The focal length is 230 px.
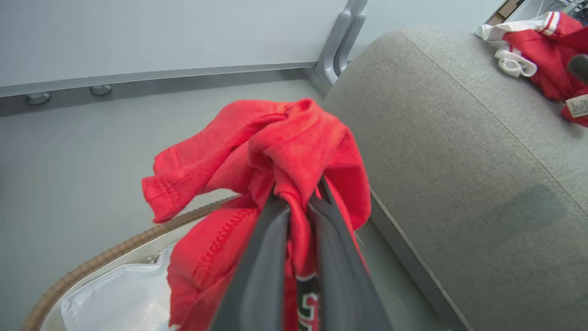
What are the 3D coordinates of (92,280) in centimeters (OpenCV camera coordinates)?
(-19.3, 11.7, 20.2)

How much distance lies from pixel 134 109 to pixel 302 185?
528mm

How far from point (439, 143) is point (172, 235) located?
35.8 cm

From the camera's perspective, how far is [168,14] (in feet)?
1.232

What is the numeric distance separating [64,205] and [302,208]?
1.458ft

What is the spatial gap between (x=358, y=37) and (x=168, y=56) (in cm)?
54.4

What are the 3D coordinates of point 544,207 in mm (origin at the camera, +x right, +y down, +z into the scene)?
(288, 57, 245)

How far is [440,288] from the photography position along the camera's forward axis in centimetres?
35.6

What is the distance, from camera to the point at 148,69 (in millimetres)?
433

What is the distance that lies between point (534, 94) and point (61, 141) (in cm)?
76.3

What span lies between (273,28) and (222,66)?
14.7 cm

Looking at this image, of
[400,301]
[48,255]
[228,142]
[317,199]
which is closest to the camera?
[317,199]

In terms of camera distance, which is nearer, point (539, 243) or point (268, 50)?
point (539, 243)

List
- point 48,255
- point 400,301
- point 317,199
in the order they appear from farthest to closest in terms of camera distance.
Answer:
1. point 400,301
2. point 48,255
3. point 317,199

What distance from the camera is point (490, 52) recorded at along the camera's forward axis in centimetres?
34.1

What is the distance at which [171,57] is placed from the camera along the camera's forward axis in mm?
441

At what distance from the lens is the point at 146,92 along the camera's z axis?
50.2 cm

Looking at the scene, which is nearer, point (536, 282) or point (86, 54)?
point (536, 282)

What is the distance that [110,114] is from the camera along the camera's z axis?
0.442 meters

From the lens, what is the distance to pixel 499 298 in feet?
0.939

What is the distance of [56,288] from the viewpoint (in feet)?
0.588

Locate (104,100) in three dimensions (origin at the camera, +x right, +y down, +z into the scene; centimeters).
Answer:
(-39.9, -12.0, 45.5)

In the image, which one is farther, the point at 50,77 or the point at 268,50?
the point at 268,50
